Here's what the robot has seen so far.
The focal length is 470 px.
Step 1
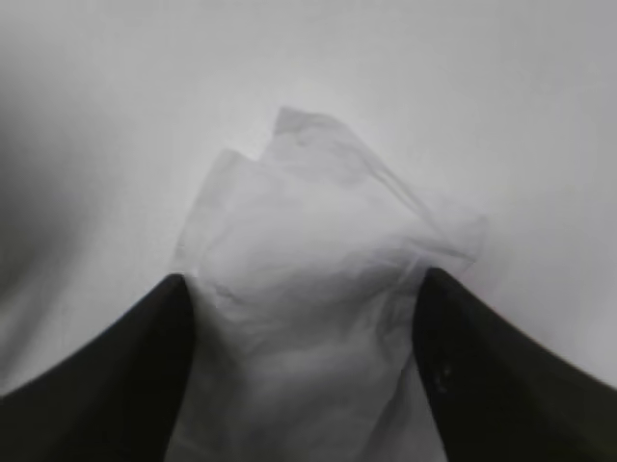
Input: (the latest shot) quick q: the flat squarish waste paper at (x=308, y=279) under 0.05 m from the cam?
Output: no
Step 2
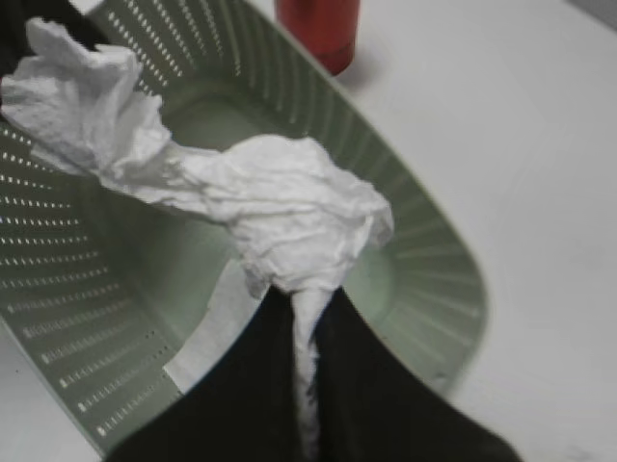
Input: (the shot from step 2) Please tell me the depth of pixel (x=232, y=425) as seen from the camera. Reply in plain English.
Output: Estimated at 0.062 m.
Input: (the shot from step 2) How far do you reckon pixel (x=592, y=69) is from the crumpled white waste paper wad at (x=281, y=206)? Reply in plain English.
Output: roughly 0.333 m
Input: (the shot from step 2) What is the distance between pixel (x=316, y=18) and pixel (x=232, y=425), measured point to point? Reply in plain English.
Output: Best guess: 0.286 m.
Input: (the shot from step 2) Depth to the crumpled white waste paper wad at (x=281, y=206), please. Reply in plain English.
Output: 0.113 m, roughly.
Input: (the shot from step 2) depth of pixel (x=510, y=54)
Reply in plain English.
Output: 0.355 m, roughly.
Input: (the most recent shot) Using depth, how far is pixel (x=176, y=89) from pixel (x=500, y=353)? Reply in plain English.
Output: ~0.261 m
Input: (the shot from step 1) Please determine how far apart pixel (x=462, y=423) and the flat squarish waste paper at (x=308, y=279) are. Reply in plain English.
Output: It's about 0.045 m.
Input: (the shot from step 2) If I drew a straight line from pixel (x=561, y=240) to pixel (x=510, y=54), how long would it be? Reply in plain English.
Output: Best guess: 0.148 m.
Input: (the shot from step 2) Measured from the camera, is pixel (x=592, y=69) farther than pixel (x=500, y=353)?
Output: yes
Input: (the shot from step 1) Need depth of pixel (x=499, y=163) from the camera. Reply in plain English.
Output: Depth: 0.123 m.
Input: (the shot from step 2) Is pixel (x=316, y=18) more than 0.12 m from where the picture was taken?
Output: yes
